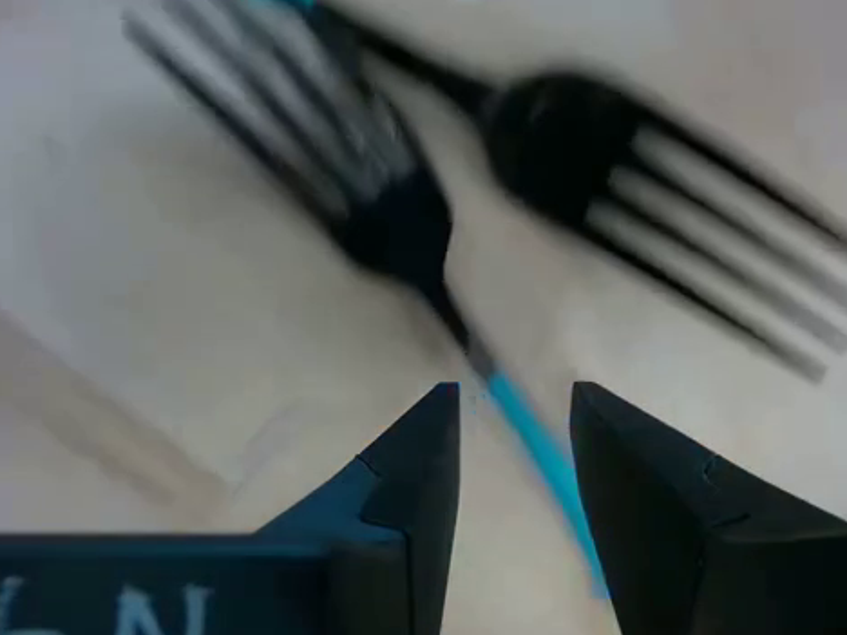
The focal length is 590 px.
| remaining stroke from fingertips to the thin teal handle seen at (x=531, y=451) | 0.020 meters. |
